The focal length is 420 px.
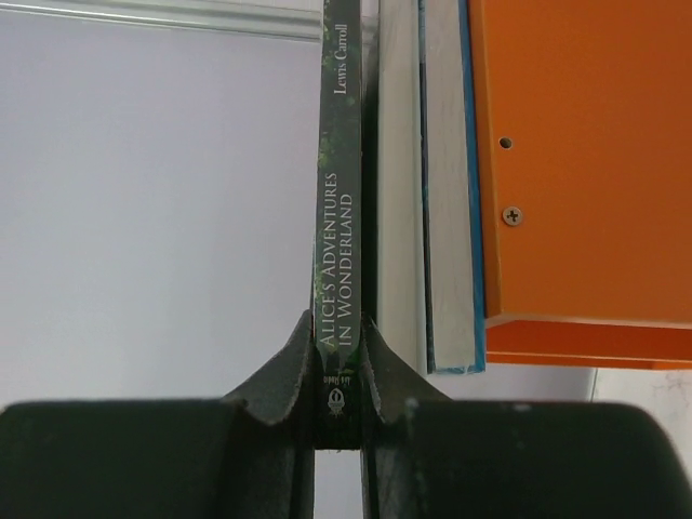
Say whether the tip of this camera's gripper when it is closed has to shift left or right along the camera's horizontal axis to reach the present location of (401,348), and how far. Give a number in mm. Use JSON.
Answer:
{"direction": "right", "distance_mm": 24}

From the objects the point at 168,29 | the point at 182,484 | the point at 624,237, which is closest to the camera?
the point at 182,484

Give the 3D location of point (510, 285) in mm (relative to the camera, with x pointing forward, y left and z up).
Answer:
(154, -61, -9)

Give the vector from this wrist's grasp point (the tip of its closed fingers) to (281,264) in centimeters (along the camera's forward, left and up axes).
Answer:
(47.6, 9.0, 1.5)

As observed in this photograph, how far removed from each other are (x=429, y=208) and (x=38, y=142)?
24.82 inches

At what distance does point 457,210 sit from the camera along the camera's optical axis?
0.578 feet

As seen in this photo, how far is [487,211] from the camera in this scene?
16.9cm

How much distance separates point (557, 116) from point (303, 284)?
492mm

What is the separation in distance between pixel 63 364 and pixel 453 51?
0.692 m

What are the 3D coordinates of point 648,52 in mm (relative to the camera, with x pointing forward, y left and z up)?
(181, -132, 90)

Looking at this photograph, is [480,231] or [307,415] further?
[480,231]

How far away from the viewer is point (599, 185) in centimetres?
16.5

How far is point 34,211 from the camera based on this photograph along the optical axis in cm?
59.4

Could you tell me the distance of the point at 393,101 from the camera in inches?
7.13

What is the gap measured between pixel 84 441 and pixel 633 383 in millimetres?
652

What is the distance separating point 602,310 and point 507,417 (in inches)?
5.71

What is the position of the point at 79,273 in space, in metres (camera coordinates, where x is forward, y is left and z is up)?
(0.610, 0.385, -0.018)

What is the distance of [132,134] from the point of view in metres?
0.587

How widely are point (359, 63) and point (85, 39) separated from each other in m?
0.607

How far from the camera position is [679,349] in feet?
1.100

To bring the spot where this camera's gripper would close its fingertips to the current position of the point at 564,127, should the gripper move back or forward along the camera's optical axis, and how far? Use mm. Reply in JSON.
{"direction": "forward", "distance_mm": 22}

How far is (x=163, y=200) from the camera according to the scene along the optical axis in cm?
60.1

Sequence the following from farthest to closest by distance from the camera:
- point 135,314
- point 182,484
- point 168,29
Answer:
point 135,314, point 168,29, point 182,484

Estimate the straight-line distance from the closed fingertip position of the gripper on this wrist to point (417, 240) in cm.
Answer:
4.7

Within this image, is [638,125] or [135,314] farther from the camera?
[135,314]

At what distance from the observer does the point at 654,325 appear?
16.1 cm

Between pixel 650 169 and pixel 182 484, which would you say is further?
pixel 650 169
